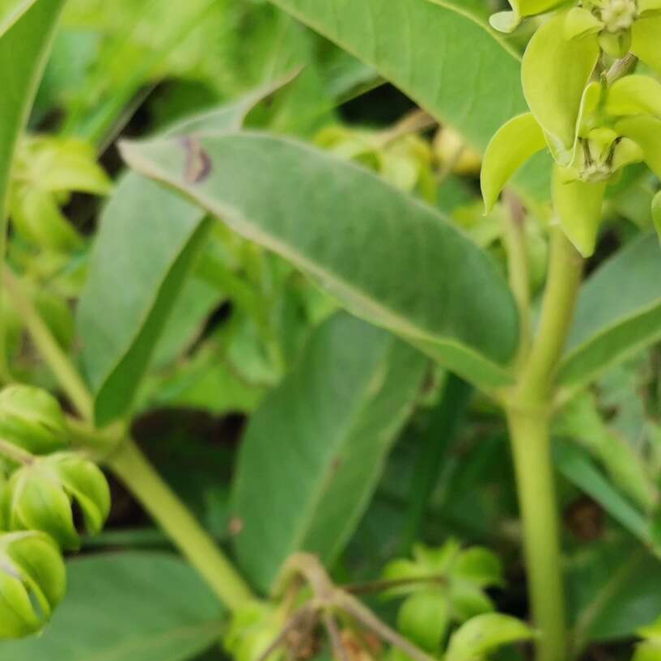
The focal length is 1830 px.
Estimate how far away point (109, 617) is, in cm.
21.3
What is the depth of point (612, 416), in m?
0.221
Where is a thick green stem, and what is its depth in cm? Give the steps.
Position in the image: (180, 524)
Edge pixels: (116, 447), (244, 602)
Size in pixels = √((244 - 116)² + (602 - 447)²) = 201 px
True size ≈ 2.3 cm
Distance = focal length · true size / size in pixels = 1830 · 2.3 / 201 = 20.9 cm
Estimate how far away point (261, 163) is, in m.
0.176
